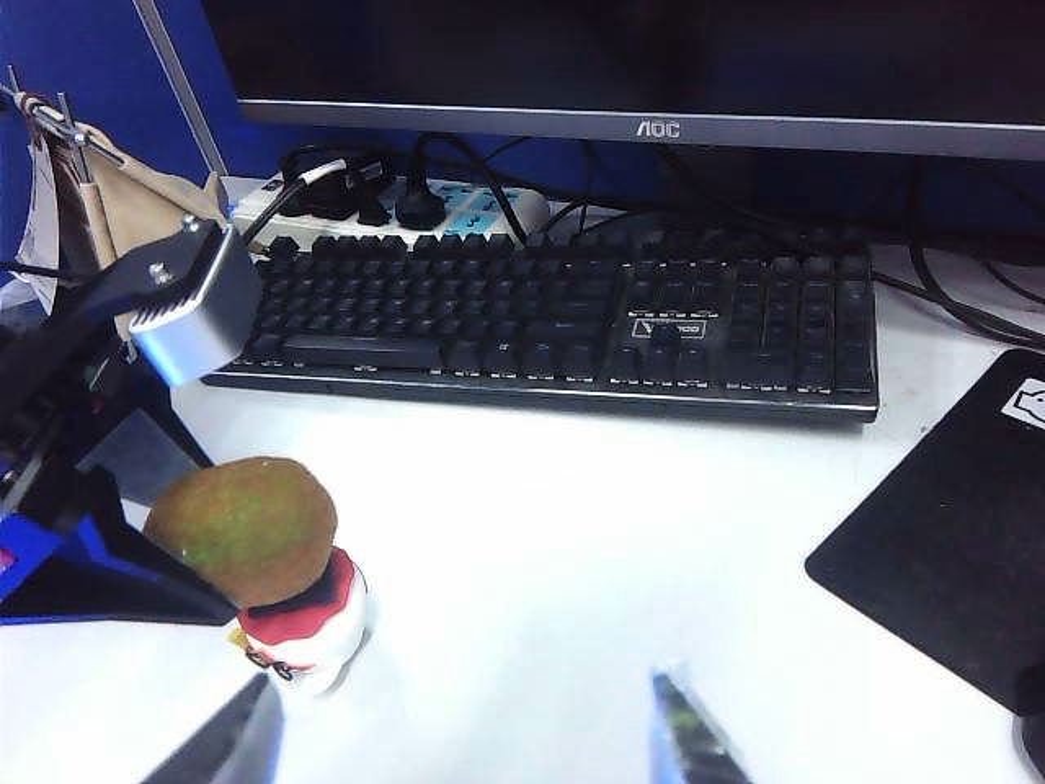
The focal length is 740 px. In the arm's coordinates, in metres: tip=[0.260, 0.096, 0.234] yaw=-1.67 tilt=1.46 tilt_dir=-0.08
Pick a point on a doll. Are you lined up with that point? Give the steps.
Doll: at (311, 629)
Where the gripper would land if it went straight down: below the picture
Error right in the picture ≈ -0.112 m
Error up in the picture ≈ 0.129 m
Picture right, in the arm's axes = (cos(yaw), sin(yaw)) = (cos(-1.67), sin(-1.67)) = (-0.099, -0.995)
Picture up, in the arm's axes = (-sin(yaw), cos(yaw)) = (0.995, -0.099)
Move = error right × picture right + error up × picture up = -0.112 × (-0.099, -0.995) + 0.129 × (0.995, -0.099) = (0.139, 0.099) m
Target = tip + move = (0.260, 0.096) + (0.139, 0.099) = (0.399, 0.195) m
Length of the move = √(0.139² + 0.099²) = 0.171 m
Lined up (within 0.02 m)? 0.171 ≥ 0.02, so no
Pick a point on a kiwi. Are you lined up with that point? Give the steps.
Kiwi: at (242, 531)
Where the gripper would land if it went straight down: below the picture
Error right in the picture ≈ -0.116 m
Error up in the picture ≈ 0.128 m
Picture right, in the arm's axes = (cos(yaw), sin(yaw)) = (cos(-1.67), sin(-1.67)) = (-0.099, -0.995)
Picture up, in the arm's axes = (-sin(yaw), cos(yaw)) = (0.995, -0.099)
Move = error right × picture right + error up × picture up = -0.116 × (-0.099, -0.995) + 0.128 × (0.995, -0.099) = (0.139, 0.103) m
Target = tip + move = (0.260, 0.096) + (0.139, 0.103) = (0.399, 0.199) m
Length of the move = √(0.139² + 0.103²) = 0.173 m
Lined up (within 0.02 m)? 0.173 ≥ 0.02, so no
